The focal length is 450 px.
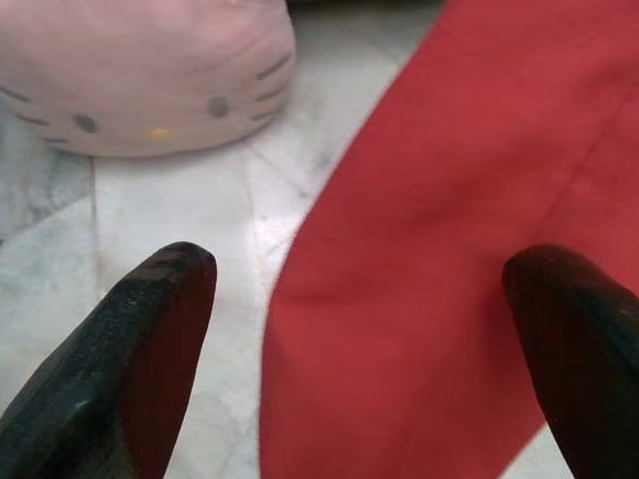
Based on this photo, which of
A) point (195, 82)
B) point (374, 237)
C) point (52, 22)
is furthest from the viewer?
point (195, 82)

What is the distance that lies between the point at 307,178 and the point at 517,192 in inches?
26.43

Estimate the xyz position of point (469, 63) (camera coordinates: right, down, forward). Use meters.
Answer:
(0.032, -0.037, 0.094)

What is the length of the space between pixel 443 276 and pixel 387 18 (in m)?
0.871

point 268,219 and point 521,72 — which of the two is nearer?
point 521,72

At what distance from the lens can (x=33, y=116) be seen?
64.2 centimetres

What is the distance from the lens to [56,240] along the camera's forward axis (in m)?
0.729

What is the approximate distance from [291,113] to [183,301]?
0.750 m

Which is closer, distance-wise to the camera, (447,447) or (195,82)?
(447,447)

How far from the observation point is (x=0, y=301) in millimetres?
704

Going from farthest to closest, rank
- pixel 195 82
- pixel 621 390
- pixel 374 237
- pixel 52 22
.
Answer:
pixel 195 82 → pixel 52 22 → pixel 374 237 → pixel 621 390

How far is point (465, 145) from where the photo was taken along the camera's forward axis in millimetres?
95

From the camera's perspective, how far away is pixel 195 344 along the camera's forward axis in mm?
91

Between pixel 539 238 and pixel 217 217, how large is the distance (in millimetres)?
681

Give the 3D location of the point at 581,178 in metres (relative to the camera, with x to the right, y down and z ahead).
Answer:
(0.055, -0.013, 0.093)

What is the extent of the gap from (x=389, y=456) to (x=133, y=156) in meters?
0.729

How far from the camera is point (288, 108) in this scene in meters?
0.793

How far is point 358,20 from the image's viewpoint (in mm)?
850

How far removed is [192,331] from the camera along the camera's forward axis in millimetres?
86

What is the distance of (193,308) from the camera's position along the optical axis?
0.086 meters

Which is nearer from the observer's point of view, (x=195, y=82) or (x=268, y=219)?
(x=195, y=82)

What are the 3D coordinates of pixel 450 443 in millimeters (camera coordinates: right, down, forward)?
(32, 49, 108)

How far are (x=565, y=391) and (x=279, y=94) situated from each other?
2.341ft
